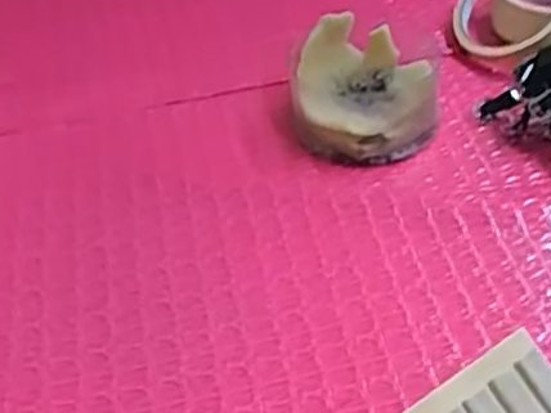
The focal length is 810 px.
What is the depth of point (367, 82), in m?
0.482
